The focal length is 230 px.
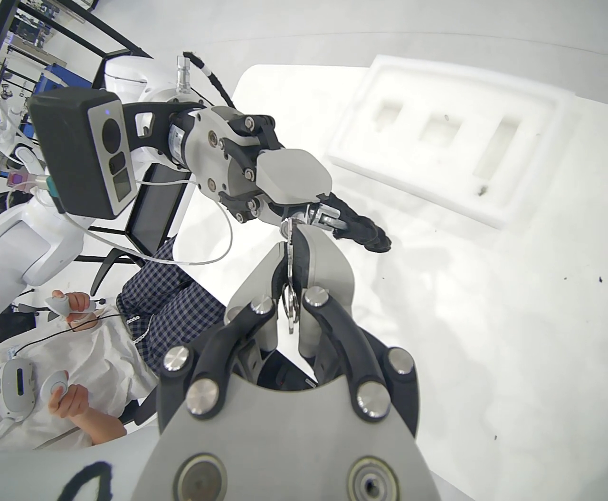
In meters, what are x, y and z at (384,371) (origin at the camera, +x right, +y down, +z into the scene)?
(0.027, 0.041, 0.068)

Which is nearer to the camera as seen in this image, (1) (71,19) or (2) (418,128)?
(2) (418,128)

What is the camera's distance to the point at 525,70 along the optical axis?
787mm

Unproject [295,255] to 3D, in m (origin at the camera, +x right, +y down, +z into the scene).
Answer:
(-0.001, 0.008, 0.114)

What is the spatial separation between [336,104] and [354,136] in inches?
4.58

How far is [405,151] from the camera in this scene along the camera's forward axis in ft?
1.219

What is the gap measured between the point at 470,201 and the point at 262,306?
36.3 centimetres

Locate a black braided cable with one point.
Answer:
(363, 230)

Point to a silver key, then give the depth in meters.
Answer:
[289, 266], 0.117 meters

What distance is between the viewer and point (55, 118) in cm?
11.3

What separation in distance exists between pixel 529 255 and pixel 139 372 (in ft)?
3.232

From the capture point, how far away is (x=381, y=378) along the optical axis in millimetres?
62

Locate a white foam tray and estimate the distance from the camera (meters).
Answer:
[456,142], 0.338 meters

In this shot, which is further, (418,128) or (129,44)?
(129,44)

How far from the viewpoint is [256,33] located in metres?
1.498

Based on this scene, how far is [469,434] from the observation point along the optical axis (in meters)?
0.305

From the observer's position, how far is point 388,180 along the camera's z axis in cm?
39.0

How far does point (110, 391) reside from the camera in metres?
0.635

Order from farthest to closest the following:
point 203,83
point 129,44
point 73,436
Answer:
point 203,83
point 129,44
point 73,436

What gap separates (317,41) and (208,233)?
1365 mm
